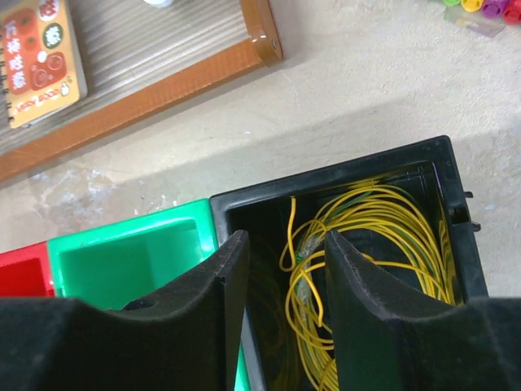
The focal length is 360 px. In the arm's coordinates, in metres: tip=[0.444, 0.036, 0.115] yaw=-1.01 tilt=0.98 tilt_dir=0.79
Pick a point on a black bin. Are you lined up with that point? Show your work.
Black bin: at (416, 167)
Spot straight below the gripper: (334, 230)
Gap right in the image: about 0.053 m
Gap up in the image: about 0.033 m
Image right, in the arm's axes = (cos(yaw), sin(yaw)) = (cos(-1.01), sin(-1.01)) = (0.532, -0.847)
Image up, in the arm's axes = (-sin(yaw), cos(yaw)) = (0.847, 0.532)
Move = gap right * image right + gap up * image up = 0.053 * (0.532, -0.847) + 0.033 * (0.847, 0.532) = (0.056, -0.027) m
Target = tip + move = (0.444, 0.036) + (0.056, -0.027) = (0.500, 0.009) m
Distance to move = sqrt(0.056^2 + (-0.027)^2) = 0.062 m
Lined up (within 0.02 m)? 0.062 >= 0.02, so no
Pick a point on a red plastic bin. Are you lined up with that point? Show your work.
Red plastic bin: at (10, 274)
Spot straight below the gripper: (334, 230)
Gap right in the image: about -0.220 m
Gap up in the image: about -0.032 m
Image right, in the arm's axes = (cos(yaw), sin(yaw)) = (cos(-1.01), sin(-1.01)) = (0.532, -0.847)
Image up, in the arm's axes = (-sin(yaw), cos(yaw)) = (0.847, 0.532)
Move = gap right * image right + gap up * image up = -0.220 * (0.532, -0.847) + (-0.032) * (0.847, 0.532) = (-0.144, 0.169) m
Target = tip + move = (0.444, 0.036) + (-0.144, 0.169) = (0.300, 0.205) m
Distance to move = sqrt((-0.144)^2 + 0.169^2) = 0.222 m
Lined up (within 0.02 m)? 0.222 >= 0.02, so no
